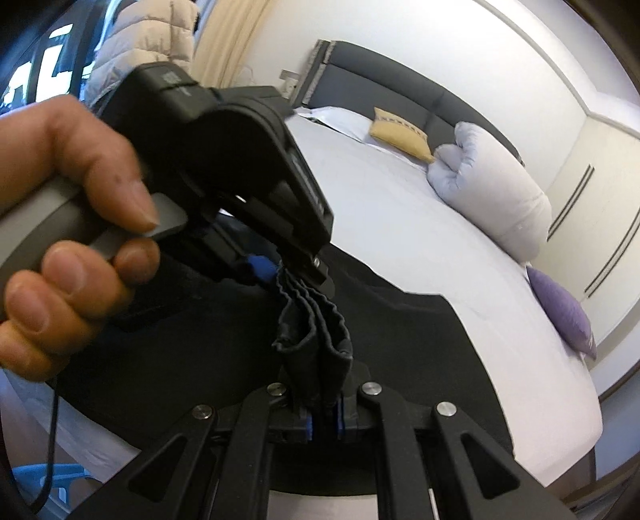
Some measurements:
### How far away does the spot at pixel x=243, y=425 sit from the point where this was shot? Reply in plain English.
Maybe 2.5 inches.

### Could you check which is nearer to the camera, the spot at pixel x=240, y=444 or the spot at pixel x=468, y=303? Reply in plain English.
The spot at pixel x=240, y=444 sits closer.

### Guess how far the spot at pixel x=180, y=432 is from the lens. Reply in plain English.
Estimated at 2.2 inches.

### What distance separates the spot at pixel x=337, y=150 from the camera? Reply in plain English.
33.7 inches.

### Let me know the depth of the spot at pixel x=402, y=113. Reply in plain English.
The spot at pixel x=402, y=113 sits about 63.2 inches away.

### What's the z-distance of the spot at pixel x=465, y=114 from the camera? Reply in plain English.
Around 58.7 inches.

### how far apart the spot at pixel x=240, y=444 and the spot at pixel x=465, y=114
Reply in plain English.
Roughly 95.3 inches in a straight line.

